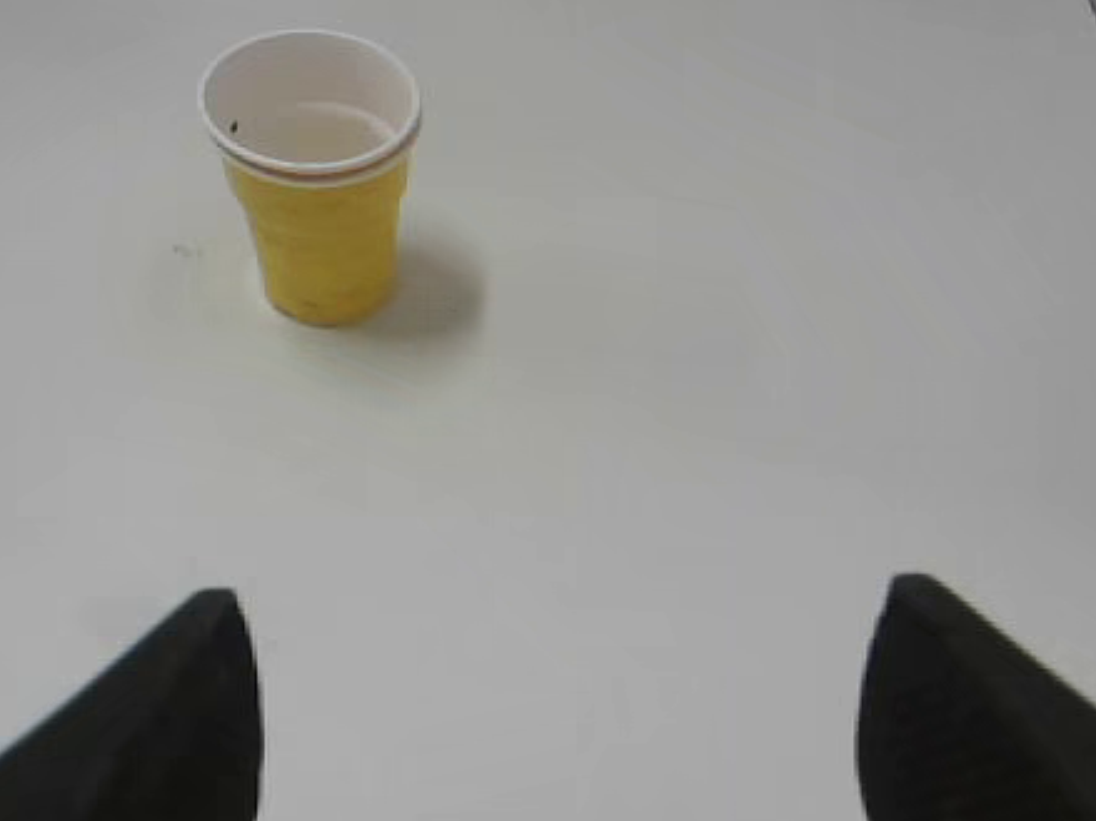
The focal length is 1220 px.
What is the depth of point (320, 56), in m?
0.415
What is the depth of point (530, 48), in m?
0.553
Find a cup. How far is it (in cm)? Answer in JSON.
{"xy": [315, 178], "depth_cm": 37.6}
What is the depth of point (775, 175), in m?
0.510
